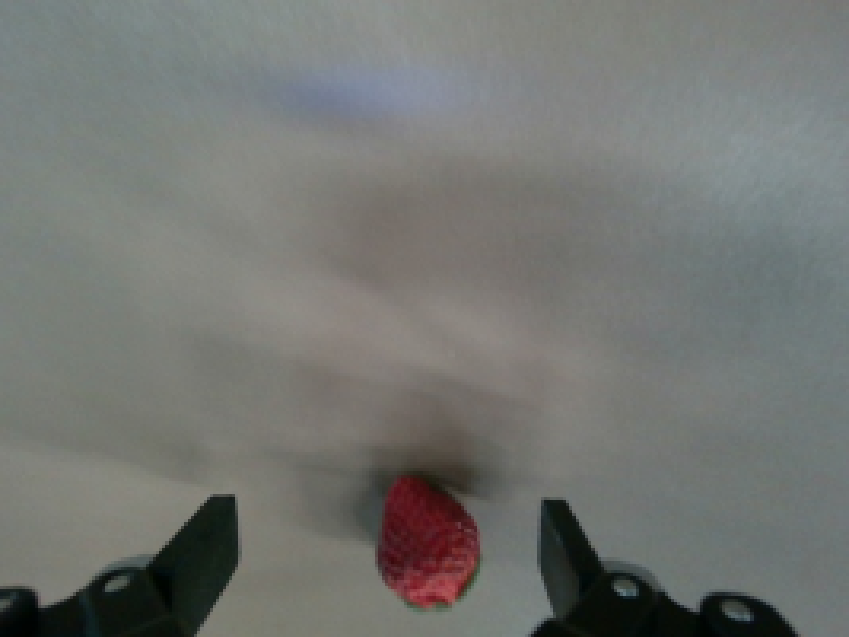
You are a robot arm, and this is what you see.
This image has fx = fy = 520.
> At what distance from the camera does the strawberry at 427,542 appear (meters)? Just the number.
0.145
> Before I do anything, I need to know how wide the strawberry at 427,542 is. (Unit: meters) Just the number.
0.030
